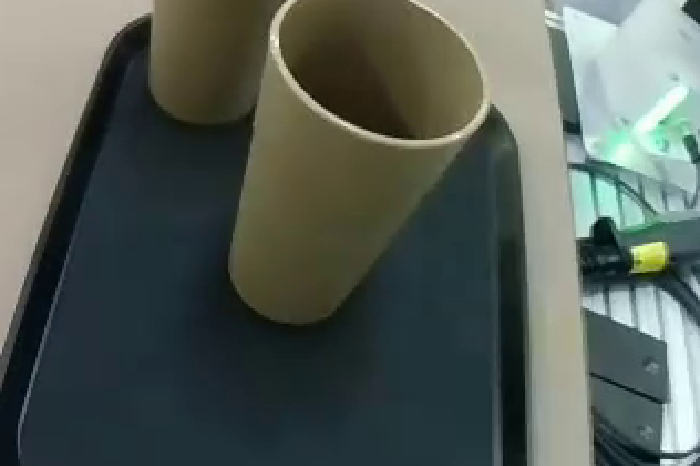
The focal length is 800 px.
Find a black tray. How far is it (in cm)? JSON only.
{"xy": [173, 433], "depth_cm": 36.6}
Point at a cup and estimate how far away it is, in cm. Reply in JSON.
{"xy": [375, 96], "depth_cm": 34.5}
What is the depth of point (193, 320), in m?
0.397
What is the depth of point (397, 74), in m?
0.332
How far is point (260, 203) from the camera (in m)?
0.337
